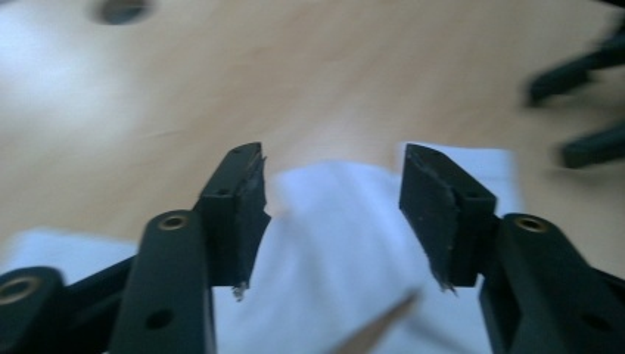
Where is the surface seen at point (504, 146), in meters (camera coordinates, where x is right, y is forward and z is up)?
(0.132, 0.219, 0.021)

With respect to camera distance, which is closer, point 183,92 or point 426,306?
point 426,306

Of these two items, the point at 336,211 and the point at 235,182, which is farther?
the point at 336,211

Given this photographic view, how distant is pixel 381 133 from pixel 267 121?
7.8 centimetres

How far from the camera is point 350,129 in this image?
220mm

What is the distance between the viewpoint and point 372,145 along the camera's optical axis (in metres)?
0.214

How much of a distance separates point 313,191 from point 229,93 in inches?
3.84

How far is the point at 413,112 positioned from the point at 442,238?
163mm

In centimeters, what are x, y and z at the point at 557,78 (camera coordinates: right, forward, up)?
(16.5, 21.3, 6.6)

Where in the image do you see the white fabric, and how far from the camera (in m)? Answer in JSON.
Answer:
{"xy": [339, 251], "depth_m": 0.179}

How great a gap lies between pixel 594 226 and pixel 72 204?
31.3cm

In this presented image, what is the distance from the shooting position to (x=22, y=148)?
0.667 feet

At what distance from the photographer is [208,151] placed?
0.207 meters

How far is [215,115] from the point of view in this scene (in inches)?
8.68

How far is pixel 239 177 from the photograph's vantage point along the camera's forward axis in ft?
0.279

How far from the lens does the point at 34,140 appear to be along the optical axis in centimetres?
20.6

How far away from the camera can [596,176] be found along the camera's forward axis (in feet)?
0.692

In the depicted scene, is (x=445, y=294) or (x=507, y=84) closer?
(x=445, y=294)
